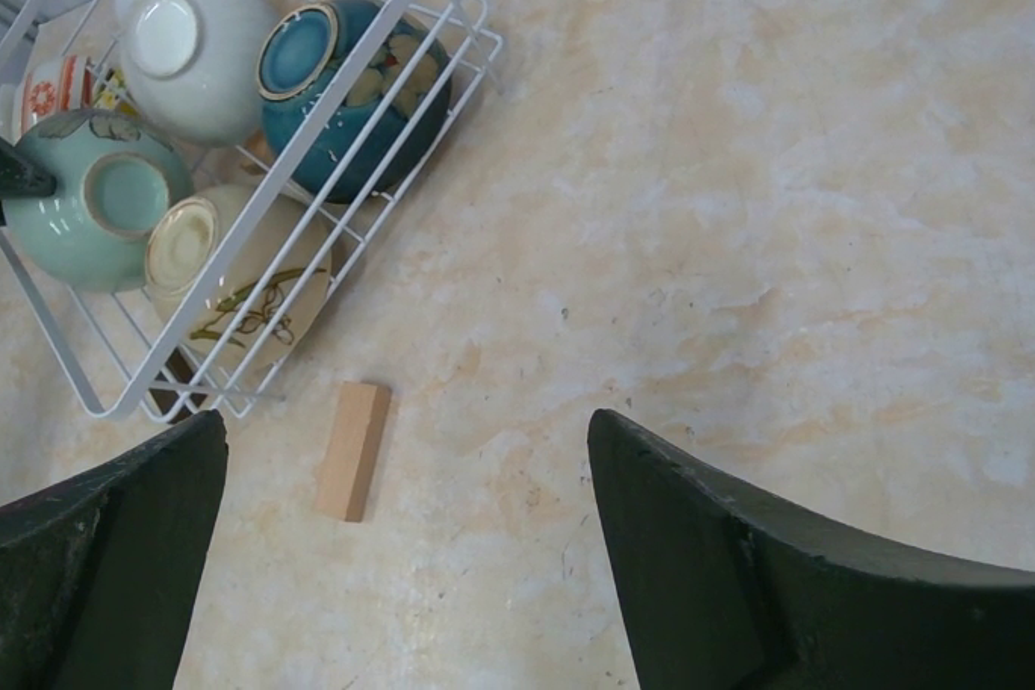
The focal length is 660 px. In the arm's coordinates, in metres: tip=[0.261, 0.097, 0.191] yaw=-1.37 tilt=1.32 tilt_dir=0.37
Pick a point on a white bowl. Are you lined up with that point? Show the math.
White bowl: pixel (198, 23)
Spot straight below the gripper: (623, 512)
Gap right in the picture ≈ -0.197 m
Gap up in the picture ≈ 0.294 m
Picture right, in the arm's axes = (cos(yaw), sin(yaw)) = (cos(-1.37), sin(-1.37)) = (0.199, -0.980)
Picture up, in the arm's axes = (-sin(yaw), cos(yaw)) = (0.980, 0.199)
Move = gap right * picture right + gap up * picture up = -0.197 * (0.199, -0.980) + 0.294 * (0.980, 0.199) = (0.249, 0.252) m
Goal = tip + move = (0.261, 0.097) + (0.249, 0.252) = (0.510, 0.349) m
Length of the move = sqrt(0.249^2 + 0.252^2) = 0.354 m
Lined up (within 0.02 m)? 0.354 >= 0.02, so no
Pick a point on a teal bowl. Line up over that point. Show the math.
Teal bowl: pixel (77, 229)
Spot straight below the gripper: (623, 512)
Gap right in the picture ≈ -0.269 m
Gap up in the picture ≈ 0.165 m
Picture right, in the arm's axes = (cos(yaw), sin(yaw)) = (cos(-1.37), sin(-1.37)) = (0.199, -0.980)
Picture up, in the arm's axes = (-sin(yaw), cos(yaw)) = (0.980, 0.199)
Move = gap right * picture right + gap up * picture up = -0.269 * (0.199, -0.980) + 0.165 * (0.980, 0.199) = (0.108, 0.296) m
Goal = tip + move = (0.261, 0.097) + (0.108, 0.296) = (0.369, 0.393) m
Length of the move = sqrt(0.108^2 + 0.296^2) = 0.315 m
Lined up before moving (within 0.02 m)? 0.315 >= 0.02, so no
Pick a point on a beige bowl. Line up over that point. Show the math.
Beige bowl: pixel (189, 232)
Spot straight below the gripper: (623, 512)
Gap right in the picture ≈ -0.199 m
Gap up in the picture ≈ 0.155 m
Picture right, in the arm's axes = (cos(yaw), sin(yaw)) = (cos(-1.37), sin(-1.37)) = (0.199, -0.980)
Picture up, in the arm's axes = (-sin(yaw), cos(yaw)) = (0.980, 0.199)
Move = gap right * picture right + gap up * picture up = -0.199 * (0.199, -0.980) + 0.155 * (0.980, 0.199) = (0.112, 0.226) m
Goal = tip + move = (0.261, 0.097) + (0.112, 0.226) = (0.373, 0.323) m
Length of the move = sqrt(0.112^2 + 0.226^2) = 0.252 m
Lined up before moving (within 0.02 m)? 0.252 >= 0.02, so no
